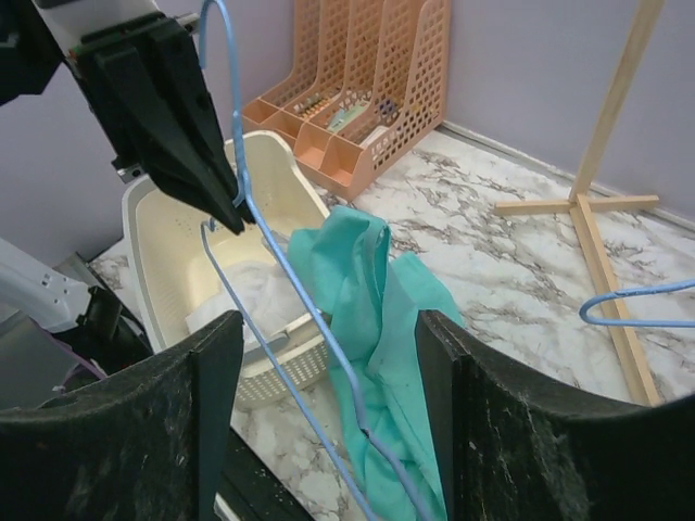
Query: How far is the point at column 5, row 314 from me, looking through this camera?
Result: About 78.9 cm.
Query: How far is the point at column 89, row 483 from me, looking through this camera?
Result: About 6.0 cm.
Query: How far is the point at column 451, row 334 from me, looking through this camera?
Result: About 11.4 cm.
